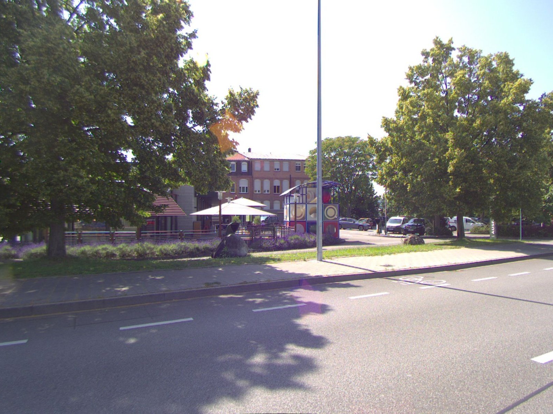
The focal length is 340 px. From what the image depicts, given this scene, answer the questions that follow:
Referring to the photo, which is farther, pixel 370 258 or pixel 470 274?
pixel 370 258

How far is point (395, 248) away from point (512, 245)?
6.82 meters

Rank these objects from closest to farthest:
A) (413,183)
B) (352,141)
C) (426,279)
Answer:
(426,279)
(413,183)
(352,141)

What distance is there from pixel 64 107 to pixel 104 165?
2.47 m

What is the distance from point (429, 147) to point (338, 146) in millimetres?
36899

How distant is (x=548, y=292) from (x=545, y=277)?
1969mm

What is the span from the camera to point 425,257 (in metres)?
11.0

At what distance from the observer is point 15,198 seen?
8.48 metres

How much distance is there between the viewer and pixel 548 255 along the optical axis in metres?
13.2

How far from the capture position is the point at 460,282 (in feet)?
25.0

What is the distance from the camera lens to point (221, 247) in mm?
11343

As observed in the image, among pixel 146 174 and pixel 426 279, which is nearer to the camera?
pixel 426 279

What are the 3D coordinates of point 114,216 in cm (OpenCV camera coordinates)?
(-505, 29, 1067)

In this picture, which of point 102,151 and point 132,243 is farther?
point 132,243

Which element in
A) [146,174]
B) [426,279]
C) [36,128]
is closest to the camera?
[36,128]

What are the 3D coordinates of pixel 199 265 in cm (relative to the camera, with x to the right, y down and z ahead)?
(-196, 145, 875)

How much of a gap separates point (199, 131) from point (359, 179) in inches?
1819

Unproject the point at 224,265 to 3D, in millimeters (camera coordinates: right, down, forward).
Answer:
(-1353, 1476, 8868)

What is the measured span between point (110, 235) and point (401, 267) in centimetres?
1331

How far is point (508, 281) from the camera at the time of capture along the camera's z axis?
25.4 ft

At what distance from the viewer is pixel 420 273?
896 cm

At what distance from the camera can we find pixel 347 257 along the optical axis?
35.1 ft

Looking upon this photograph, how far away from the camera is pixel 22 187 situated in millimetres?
8928
